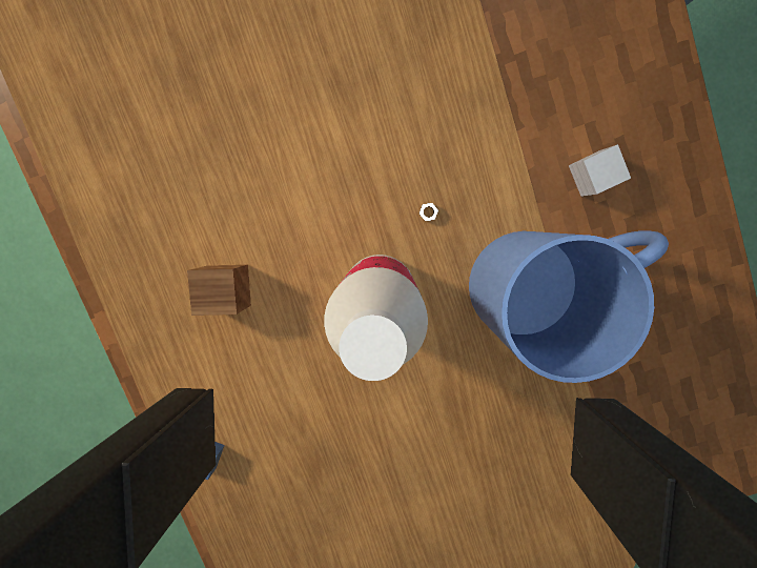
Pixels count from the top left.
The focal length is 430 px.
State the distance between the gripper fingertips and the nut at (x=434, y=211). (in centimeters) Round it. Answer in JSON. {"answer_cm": 24}
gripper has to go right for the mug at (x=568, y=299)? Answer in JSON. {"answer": true}
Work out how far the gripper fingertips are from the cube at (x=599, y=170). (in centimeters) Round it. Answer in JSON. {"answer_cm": 28}
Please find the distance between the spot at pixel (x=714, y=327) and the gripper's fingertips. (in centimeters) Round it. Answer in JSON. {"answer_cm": 36}
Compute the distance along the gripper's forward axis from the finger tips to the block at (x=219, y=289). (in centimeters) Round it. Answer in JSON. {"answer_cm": 21}
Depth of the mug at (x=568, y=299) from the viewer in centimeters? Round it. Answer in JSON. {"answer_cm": 34}
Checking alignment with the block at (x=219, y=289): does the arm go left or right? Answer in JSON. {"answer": "left"}
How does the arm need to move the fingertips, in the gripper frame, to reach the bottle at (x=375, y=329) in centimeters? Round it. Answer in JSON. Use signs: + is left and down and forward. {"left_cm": 1, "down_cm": -1, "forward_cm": 8}
